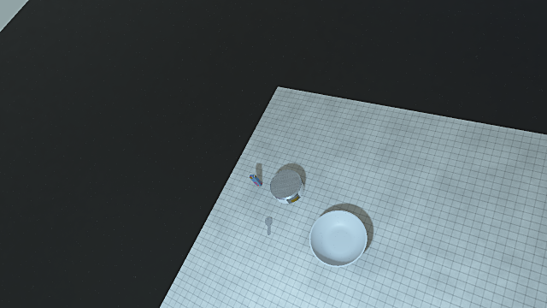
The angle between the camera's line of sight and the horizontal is 54 deg.
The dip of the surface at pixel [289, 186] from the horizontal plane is 0 deg.
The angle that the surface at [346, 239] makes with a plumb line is 90 deg.
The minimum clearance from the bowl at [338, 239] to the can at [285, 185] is 8.8 centimetres.
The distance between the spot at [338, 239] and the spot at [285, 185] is 19.0 centimetres.
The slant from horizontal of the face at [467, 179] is 0 deg.
